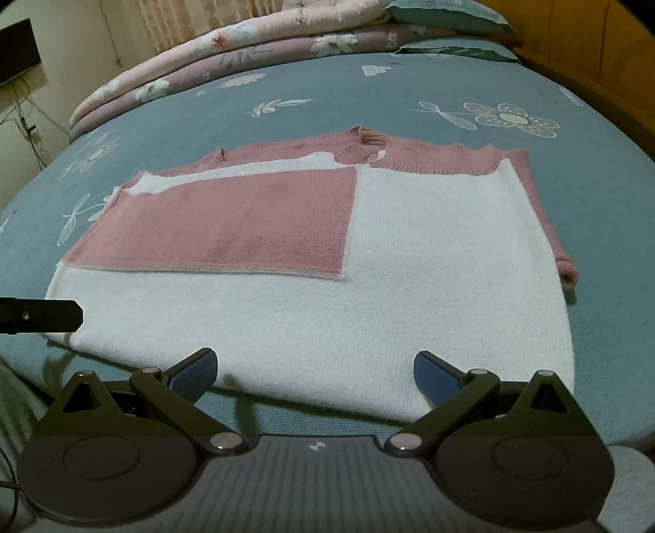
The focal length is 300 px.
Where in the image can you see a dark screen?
(16, 49)

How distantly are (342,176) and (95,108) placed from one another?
5.177 ft

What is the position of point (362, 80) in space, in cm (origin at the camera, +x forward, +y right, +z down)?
(52.7, 9.5, -41.6)

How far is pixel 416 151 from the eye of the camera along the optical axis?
0.909 feet

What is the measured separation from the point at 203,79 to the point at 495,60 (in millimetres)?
1043

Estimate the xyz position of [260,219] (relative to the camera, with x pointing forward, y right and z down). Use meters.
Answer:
(0.225, -0.042, -0.047)

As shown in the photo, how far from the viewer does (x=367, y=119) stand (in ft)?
1.25

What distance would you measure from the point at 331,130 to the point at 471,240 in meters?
0.27

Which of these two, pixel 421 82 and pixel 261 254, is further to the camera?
pixel 421 82

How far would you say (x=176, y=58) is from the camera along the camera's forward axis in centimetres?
88.7

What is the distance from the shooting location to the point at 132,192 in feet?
1.06

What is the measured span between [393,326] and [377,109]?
1.228ft

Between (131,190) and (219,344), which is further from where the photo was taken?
(131,190)

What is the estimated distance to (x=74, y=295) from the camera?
226 millimetres

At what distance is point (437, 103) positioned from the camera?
0.40 metres

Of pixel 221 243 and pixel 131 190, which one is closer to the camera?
pixel 221 243

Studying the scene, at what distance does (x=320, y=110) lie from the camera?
42.7cm

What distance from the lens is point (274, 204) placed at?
0.771 ft
